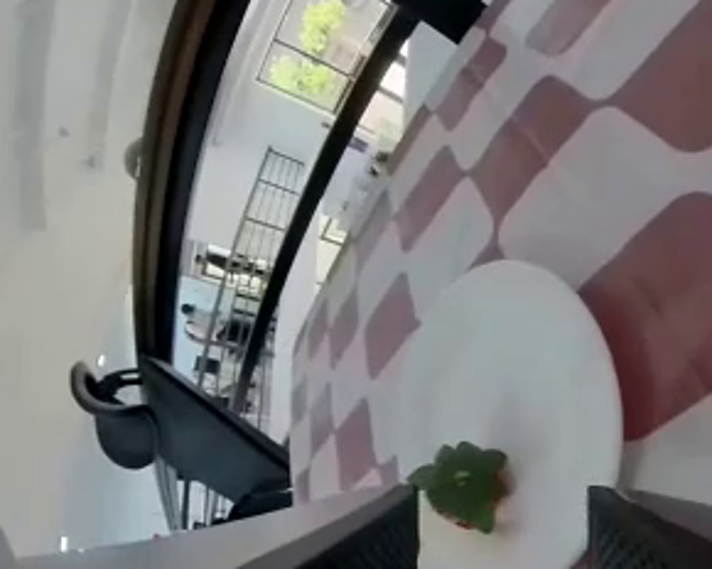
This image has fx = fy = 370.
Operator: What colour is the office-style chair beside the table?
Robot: The chair is black.
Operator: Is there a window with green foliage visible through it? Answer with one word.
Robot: Yes
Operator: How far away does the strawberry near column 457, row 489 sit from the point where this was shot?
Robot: approximately 0.147 metres
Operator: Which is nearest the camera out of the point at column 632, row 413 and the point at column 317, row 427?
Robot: the point at column 632, row 413
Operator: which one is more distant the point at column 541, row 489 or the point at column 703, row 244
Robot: the point at column 541, row 489
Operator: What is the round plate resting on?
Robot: The plate is resting on a table with a checkered surface.
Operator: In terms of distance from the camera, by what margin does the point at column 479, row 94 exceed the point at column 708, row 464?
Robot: approximately 0.190 metres
